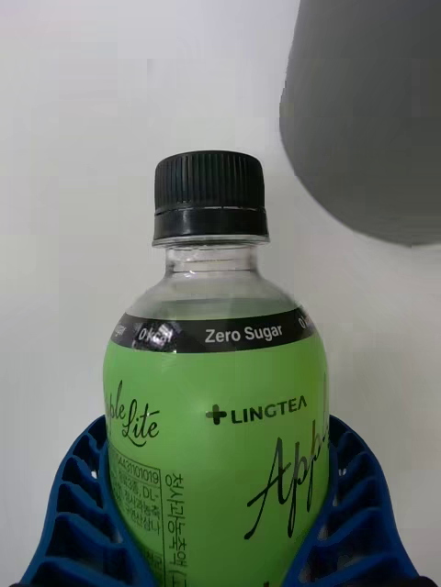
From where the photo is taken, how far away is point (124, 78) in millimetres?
225

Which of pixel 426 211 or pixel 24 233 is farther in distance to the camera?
pixel 24 233

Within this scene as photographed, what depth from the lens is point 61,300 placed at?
0.200 metres

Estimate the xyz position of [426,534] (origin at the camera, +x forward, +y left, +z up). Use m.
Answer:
(0.190, -0.110, -0.128)

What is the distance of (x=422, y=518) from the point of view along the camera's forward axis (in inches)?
7.51

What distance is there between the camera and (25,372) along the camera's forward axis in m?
0.192

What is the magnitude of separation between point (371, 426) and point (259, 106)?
0.203m

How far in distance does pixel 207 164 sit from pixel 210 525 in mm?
126

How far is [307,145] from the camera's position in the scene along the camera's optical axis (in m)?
0.185

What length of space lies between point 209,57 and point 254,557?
0.266 meters

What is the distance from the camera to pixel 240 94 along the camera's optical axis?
0.747 ft

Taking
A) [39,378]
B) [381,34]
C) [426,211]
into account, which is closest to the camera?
[381,34]

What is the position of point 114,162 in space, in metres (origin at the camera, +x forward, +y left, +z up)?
(0.215, 0.063, 0.079)

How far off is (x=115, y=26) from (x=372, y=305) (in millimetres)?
240

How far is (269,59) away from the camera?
233 mm

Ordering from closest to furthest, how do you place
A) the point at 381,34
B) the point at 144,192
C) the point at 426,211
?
the point at 381,34 < the point at 426,211 < the point at 144,192

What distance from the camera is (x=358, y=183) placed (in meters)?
0.172

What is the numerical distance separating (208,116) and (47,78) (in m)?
0.103

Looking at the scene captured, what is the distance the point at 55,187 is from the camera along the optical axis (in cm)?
21.1

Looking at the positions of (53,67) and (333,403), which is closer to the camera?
(333,403)

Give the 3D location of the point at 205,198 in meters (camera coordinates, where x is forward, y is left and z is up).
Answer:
(0.136, 0.005, 0.036)

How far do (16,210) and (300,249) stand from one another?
0.167 metres
